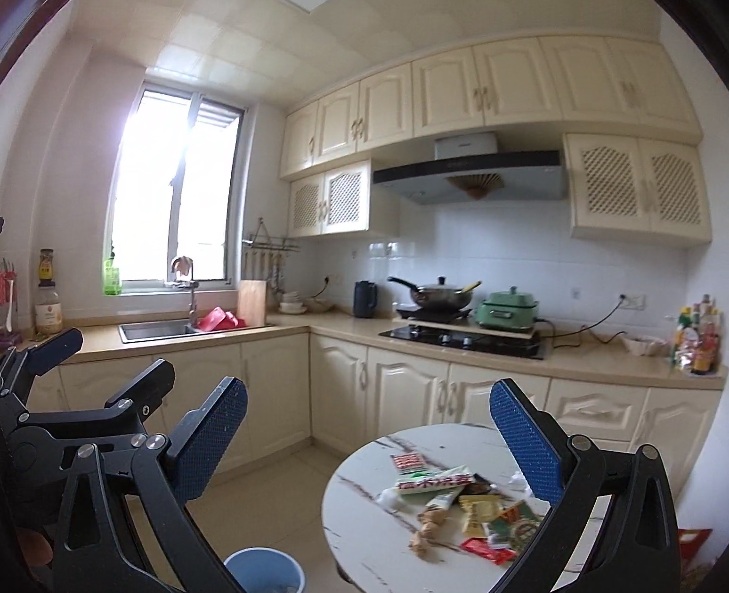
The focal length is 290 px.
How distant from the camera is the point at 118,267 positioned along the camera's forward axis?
1.183 meters

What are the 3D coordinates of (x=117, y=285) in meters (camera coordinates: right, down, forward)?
(-1.343, -0.057, 1.158)

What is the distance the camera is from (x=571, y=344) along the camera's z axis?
44.24 inches

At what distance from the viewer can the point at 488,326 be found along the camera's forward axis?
1.122m

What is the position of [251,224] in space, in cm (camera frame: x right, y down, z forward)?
(-76.8, -49.2, 184.2)

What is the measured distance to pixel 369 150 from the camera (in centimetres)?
148.3

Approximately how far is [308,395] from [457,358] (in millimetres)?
910

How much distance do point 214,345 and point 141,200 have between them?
1.058m

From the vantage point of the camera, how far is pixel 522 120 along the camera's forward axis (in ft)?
3.121

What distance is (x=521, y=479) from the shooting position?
16.60 inches

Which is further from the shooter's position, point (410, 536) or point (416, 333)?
point (416, 333)

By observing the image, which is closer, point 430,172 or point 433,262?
point 430,172

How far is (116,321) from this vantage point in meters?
1.132

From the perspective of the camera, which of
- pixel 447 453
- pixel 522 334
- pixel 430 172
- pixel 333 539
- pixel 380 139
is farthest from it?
pixel 380 139

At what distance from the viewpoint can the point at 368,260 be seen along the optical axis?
2018 millimetres

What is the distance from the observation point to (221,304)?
5.406 feet

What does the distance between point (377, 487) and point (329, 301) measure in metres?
1.817

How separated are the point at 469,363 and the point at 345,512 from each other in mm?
793

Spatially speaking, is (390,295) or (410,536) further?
(390,295)

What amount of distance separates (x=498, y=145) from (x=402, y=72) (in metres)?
0.733

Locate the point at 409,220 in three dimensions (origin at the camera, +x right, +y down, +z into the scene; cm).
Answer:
(28.5, -48.8, 181.4)

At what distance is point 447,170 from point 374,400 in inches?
43.47

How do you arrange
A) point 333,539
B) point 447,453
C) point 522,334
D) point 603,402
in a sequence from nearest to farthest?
point 333,539 → point 447,453 → point 603,402 → point 522,334
